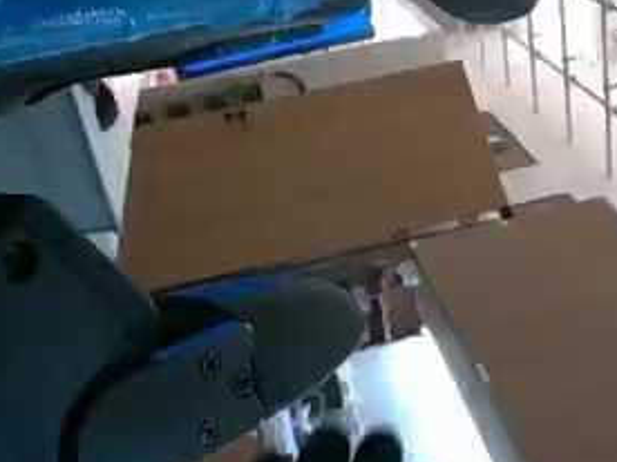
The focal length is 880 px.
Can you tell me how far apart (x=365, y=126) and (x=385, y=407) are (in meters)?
1.629

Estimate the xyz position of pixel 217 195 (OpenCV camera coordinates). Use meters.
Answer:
(-0.420, -0.173, 4.186)

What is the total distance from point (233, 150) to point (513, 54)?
1.757m

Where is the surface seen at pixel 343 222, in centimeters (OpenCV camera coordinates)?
(15.9, -4.3, 389.7)

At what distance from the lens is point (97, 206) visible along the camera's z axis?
1021mm

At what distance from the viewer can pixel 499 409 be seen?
2604 mm

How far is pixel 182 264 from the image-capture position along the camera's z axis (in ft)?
12.739

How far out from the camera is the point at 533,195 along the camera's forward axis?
13.538ft

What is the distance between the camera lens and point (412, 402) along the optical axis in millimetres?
3215

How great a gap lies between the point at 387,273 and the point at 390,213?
332 mm

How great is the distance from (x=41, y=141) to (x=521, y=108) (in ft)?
13.614

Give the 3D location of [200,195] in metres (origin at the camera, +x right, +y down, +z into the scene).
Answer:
(-0.506, -0.174, 4.210)

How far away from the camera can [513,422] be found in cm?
255.3

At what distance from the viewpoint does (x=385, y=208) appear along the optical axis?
3.930 metres

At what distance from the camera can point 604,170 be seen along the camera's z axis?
4.177 m

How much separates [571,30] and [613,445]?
2.685 meters

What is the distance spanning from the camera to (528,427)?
252.4 centimetres
